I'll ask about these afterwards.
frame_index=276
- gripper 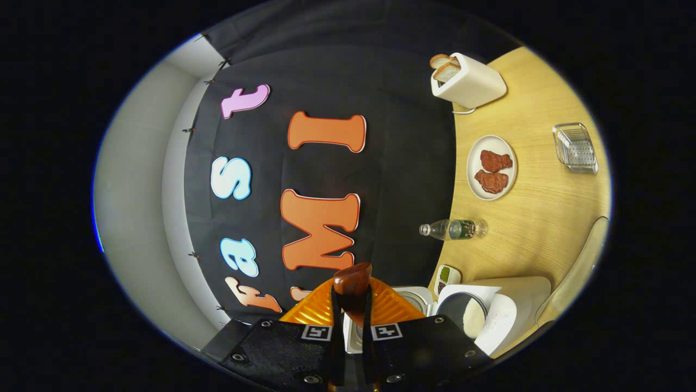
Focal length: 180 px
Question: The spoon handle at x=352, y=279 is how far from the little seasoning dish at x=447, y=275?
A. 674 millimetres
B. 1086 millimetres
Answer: A

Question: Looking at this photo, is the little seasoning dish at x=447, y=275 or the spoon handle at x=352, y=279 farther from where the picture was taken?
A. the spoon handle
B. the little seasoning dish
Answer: B

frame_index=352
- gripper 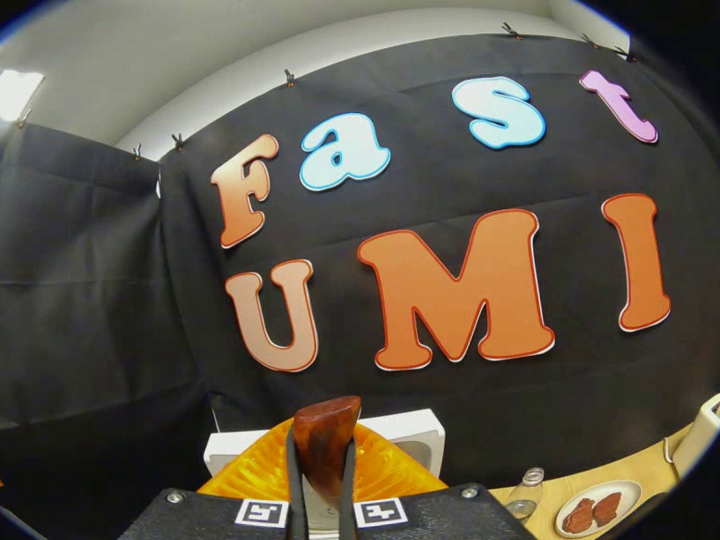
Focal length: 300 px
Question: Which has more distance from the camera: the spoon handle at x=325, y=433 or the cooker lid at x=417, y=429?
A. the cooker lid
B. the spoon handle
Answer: A

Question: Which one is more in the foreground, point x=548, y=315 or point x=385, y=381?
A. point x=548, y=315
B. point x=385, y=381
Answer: A

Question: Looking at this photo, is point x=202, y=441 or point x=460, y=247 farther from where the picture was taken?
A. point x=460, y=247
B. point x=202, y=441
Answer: B

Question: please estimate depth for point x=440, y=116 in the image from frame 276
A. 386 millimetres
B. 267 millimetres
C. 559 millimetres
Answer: C

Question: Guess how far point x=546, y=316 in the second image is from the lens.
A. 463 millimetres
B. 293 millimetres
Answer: A

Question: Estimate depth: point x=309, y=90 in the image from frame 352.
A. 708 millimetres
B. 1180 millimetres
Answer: A

